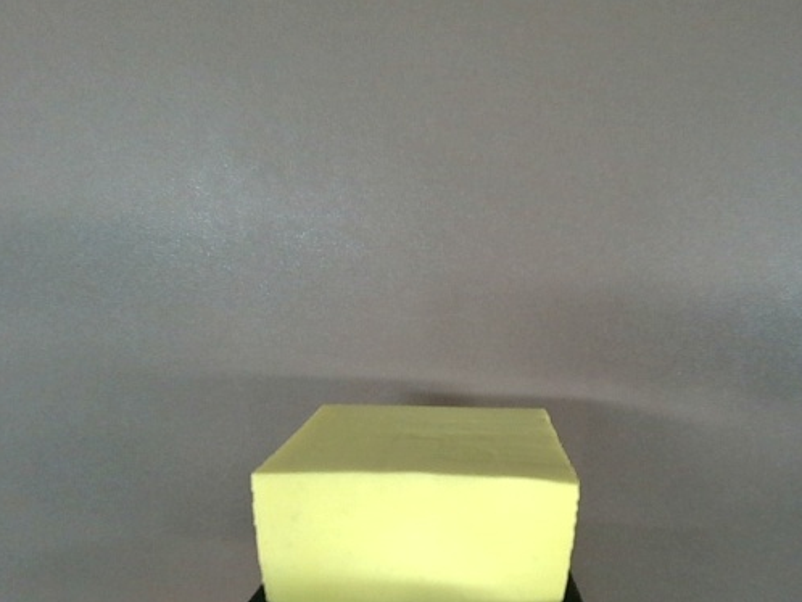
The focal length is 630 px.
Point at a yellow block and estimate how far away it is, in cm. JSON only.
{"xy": [416, 527], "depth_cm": 11.9}
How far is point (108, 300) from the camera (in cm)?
22.7
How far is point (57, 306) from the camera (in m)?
0.228
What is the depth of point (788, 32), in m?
0.200
